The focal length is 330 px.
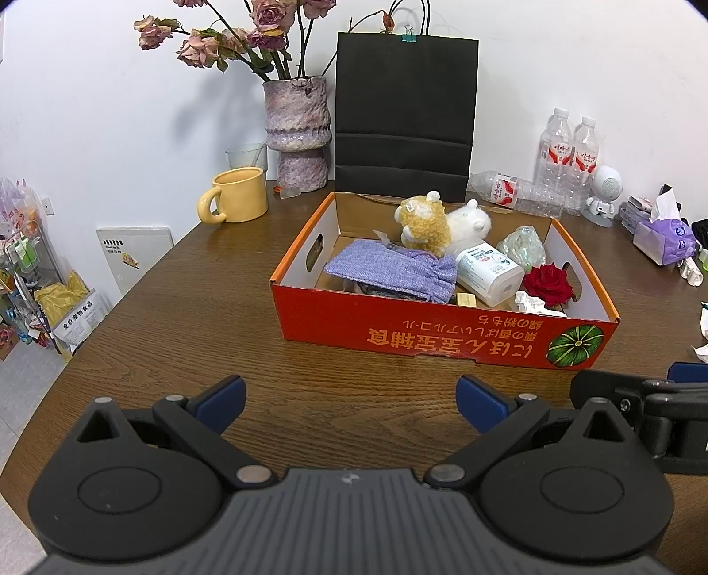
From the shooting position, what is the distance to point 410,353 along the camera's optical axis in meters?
0.306

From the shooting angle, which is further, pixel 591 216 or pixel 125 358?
pixel 591 216

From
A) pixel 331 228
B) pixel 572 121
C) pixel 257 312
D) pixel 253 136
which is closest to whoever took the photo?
pixel 257 312

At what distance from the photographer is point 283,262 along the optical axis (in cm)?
31.0

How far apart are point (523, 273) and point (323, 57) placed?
0.585 m

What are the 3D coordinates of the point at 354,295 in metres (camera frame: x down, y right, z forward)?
(-0.001, 0.001, 0.271)

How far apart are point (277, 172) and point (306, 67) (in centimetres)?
25.9

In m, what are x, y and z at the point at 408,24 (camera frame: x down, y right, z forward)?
(-0.548, 0.113, 0.492)

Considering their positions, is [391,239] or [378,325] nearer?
[378,325]

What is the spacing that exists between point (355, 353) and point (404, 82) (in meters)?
0.473

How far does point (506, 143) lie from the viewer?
609 mm

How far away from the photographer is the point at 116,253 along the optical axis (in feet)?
3.388

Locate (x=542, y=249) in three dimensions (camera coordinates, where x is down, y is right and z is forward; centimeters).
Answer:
(-6.1, 24.9, 37.9)

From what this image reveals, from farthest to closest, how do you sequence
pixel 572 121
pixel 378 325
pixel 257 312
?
1. pixel 572 121
2. pixel 257 312
3. pixel 378 325

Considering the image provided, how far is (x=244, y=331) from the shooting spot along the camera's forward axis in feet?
1.123

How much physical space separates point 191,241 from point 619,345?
0.657m

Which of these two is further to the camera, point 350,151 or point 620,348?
point 350,151

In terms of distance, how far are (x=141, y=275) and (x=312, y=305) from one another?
43.16 inches

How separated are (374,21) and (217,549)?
72.0 cm

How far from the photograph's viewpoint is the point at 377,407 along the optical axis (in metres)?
0.267

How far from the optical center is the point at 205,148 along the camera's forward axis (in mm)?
743

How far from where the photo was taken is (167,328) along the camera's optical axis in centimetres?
34.6

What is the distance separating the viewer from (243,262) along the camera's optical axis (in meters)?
0.453
